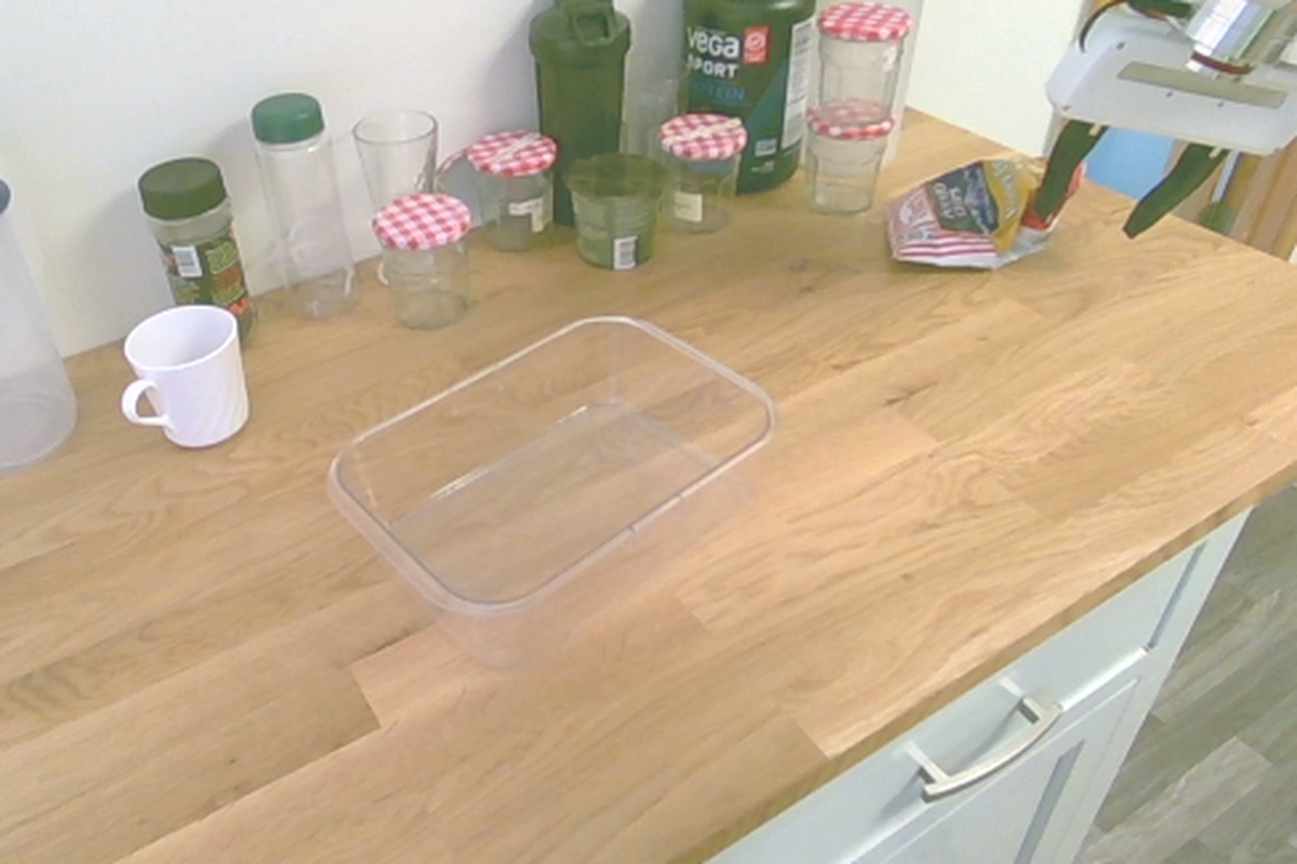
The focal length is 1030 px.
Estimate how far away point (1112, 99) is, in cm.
78.4
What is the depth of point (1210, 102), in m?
0.784
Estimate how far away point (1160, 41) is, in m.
0.751
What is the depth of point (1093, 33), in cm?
76.3
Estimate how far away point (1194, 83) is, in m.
0.777
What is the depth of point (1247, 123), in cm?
79.6
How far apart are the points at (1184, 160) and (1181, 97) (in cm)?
8.0
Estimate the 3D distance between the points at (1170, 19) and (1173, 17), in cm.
0.2
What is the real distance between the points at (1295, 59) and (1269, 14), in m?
0.056
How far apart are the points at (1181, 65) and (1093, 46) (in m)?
0.069
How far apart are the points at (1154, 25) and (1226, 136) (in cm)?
12.2
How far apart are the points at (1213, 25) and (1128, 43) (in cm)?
5.2
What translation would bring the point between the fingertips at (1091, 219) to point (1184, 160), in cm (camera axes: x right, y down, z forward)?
5.2, -4.2, -4.1
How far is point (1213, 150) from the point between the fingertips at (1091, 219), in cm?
9.8
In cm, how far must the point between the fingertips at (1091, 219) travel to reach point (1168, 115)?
11.1
